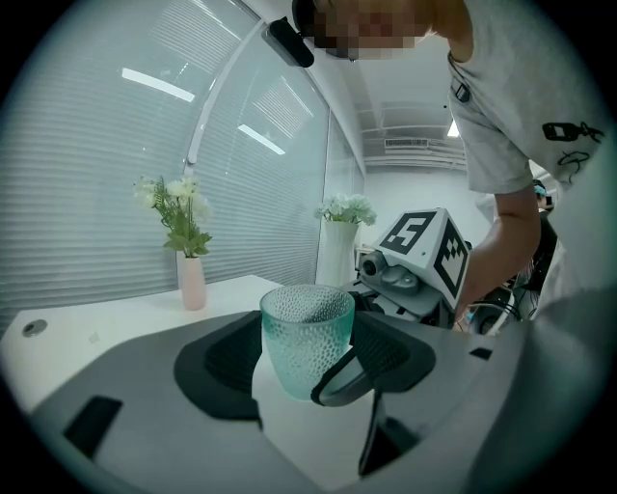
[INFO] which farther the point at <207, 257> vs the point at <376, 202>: the point at <376, 202>
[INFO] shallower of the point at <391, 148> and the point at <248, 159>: the point at <248, 159>
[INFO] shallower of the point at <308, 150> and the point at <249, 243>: the point at <249, 243>
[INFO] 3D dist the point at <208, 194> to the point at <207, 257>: 244 mm
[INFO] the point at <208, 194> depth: 476 mm
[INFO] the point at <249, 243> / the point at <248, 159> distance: 405 mm
